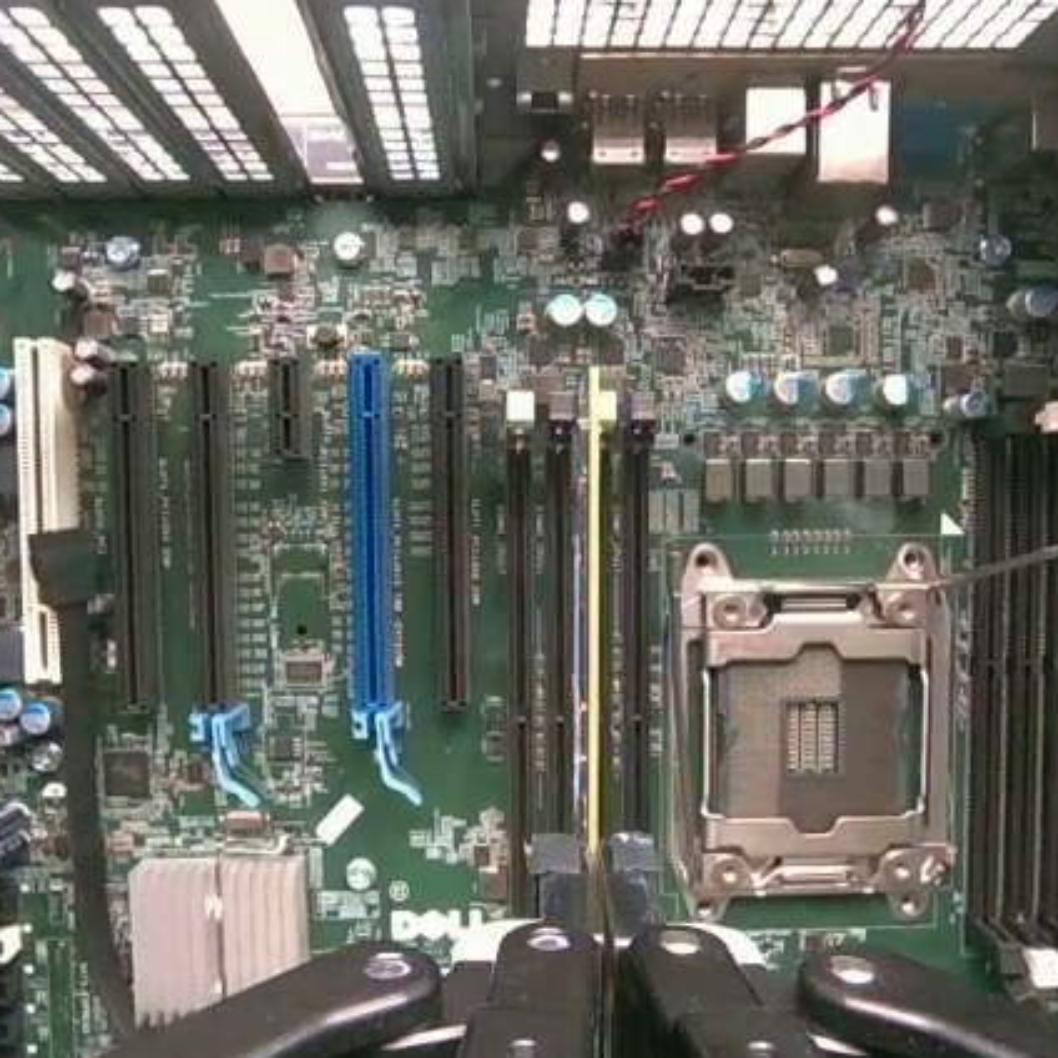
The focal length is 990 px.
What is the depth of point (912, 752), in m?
0.265
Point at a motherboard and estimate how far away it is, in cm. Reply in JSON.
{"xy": [517, 517], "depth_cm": 25.9}
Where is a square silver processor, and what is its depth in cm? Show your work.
Position in the image: (812, 692)
Edge pixels: (810, 582), (810, 894)
Size in the image = 894 - 582 = 312 px
Actual size ≈ 8.4 cm
Distance = focal length · actual size / size in the image = 990 · 8.4 / 312 = 26.7 cm
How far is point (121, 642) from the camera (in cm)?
25.0
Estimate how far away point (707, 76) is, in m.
0.230
